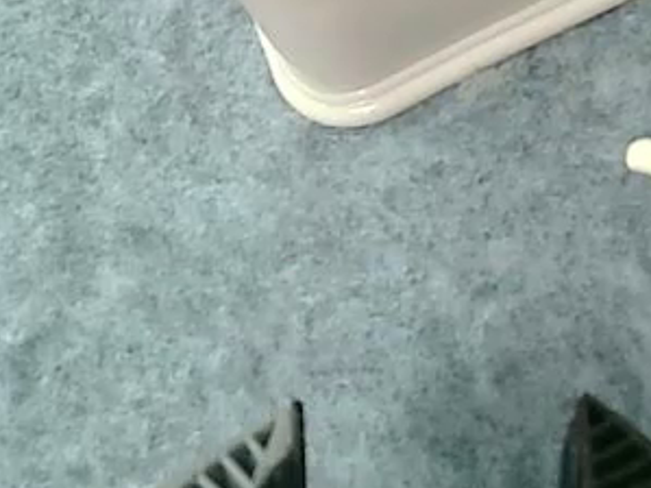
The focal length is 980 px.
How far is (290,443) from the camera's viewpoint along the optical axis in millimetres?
118

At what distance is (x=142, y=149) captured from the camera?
0.194 m

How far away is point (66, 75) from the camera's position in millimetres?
207

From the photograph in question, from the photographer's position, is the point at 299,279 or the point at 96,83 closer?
the point at 299,279

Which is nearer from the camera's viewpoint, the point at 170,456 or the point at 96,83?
the point at 170,456

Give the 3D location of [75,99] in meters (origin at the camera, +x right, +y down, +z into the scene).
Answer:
(-0.050, -0.029, 0.204)

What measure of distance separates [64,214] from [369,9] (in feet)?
0.252

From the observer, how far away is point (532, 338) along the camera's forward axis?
155 mm

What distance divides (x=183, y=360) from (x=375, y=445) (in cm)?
3.9

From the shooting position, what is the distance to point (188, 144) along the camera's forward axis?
0.627 feet

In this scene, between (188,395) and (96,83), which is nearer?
(188,395)

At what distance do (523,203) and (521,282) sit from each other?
0.045ft

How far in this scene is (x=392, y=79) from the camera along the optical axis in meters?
0.172

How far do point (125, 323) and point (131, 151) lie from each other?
35 millimetres

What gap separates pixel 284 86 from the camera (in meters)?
0.183

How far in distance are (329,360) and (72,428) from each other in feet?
0.160

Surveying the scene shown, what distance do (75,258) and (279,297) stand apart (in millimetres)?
44

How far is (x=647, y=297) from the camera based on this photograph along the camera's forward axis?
151 millimetres

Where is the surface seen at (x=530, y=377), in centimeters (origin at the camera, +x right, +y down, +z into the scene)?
(3.2, 2.1, 15.3)

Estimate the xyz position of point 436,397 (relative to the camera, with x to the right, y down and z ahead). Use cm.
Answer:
(1.8, 2.5, 15.7)

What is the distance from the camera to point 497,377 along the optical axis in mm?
155
